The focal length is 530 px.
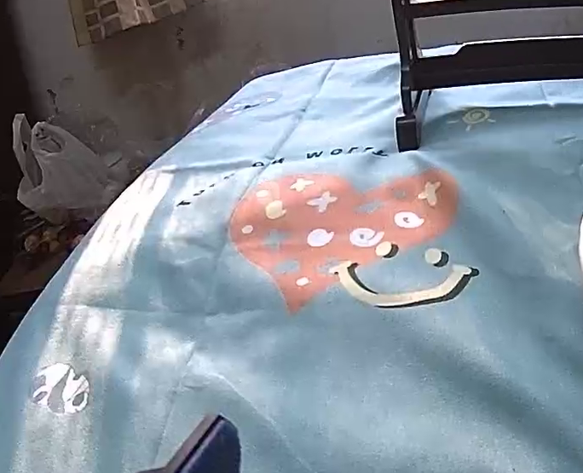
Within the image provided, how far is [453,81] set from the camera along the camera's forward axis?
45.2cm

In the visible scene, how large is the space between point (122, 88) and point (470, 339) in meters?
1.300

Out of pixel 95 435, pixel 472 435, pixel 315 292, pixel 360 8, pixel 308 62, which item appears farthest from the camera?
pixel 308 62

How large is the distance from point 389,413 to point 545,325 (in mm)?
86

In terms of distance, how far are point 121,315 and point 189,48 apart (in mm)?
1029

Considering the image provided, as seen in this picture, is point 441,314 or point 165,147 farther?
point 165,147

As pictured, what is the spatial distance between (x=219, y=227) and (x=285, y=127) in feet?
0.633

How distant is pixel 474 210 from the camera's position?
0.311 metres

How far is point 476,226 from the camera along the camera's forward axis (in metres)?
0.301

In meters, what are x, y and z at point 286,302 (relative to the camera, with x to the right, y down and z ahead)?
(-0.003, 0.037, 0.293)

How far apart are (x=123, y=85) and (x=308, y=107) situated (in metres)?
0.934

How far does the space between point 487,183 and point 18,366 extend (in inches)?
13.48

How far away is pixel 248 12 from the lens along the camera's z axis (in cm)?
112.5

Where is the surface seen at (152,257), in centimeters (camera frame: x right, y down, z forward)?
(-9.9, 1.3, 36.0)

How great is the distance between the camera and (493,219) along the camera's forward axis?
0.300 metres

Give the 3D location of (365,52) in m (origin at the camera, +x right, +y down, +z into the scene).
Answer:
(0.144, -0.402, 1.090)

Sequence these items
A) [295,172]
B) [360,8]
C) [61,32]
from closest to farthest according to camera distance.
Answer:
1. [295,172]
2. [360,8]
3. [61,32]

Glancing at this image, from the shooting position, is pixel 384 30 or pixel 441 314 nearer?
pixel 441 314

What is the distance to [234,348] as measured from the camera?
27.6 centimetres

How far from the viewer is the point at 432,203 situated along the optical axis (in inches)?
13.24

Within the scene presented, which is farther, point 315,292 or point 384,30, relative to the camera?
point 384,30

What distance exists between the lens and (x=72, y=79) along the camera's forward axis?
136.3cm

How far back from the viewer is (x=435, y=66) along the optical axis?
1.480 ft
